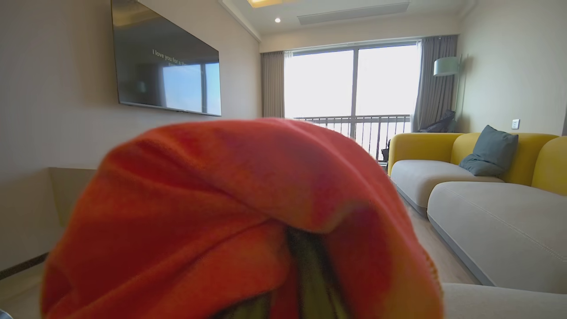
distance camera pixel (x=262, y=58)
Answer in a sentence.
In this image, the depth of pixel (x=262, y=58) is roughly 3.91 meters.
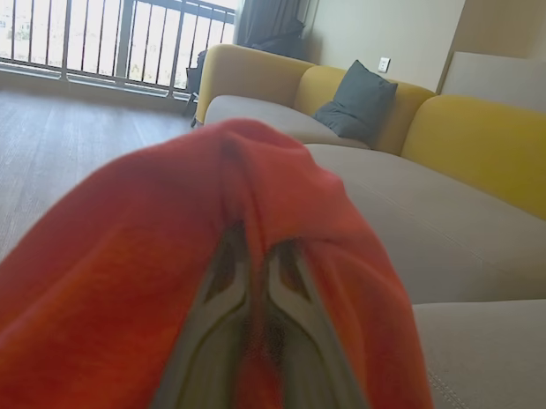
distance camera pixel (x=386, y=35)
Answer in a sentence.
In this image, the depth of pixel (x=386, y=35) is roughly 2.70 meters.
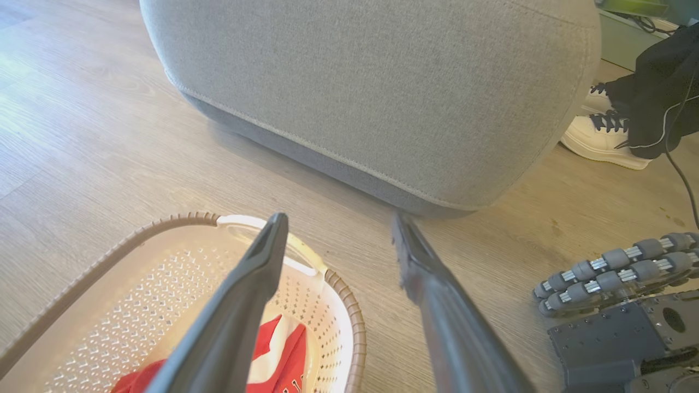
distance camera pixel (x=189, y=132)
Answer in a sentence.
In this image, the depth of pixel (x=189, y=132) is roughly 0.53 meters.
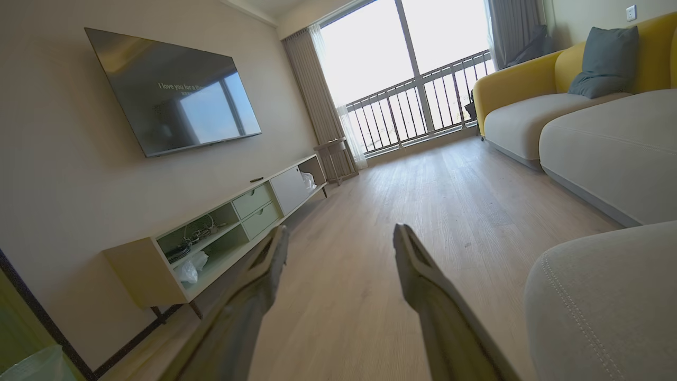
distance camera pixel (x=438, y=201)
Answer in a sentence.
In this image, the depth of pixel (x=438, y=201) is roughly 1.72 meters.
